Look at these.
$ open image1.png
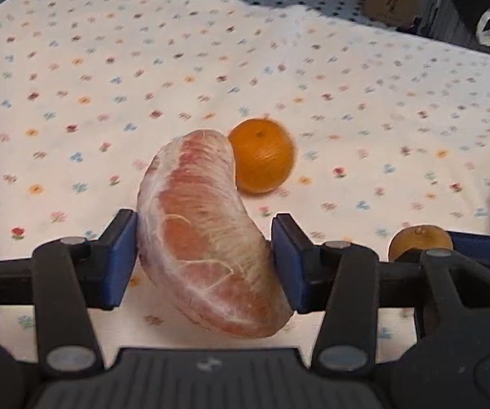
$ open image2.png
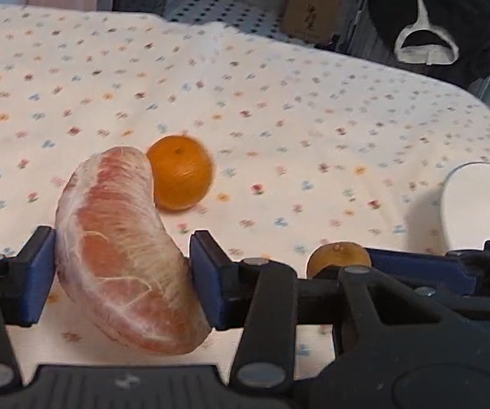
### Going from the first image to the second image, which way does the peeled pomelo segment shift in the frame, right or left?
left

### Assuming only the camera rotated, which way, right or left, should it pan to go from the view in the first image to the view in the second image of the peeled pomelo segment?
right

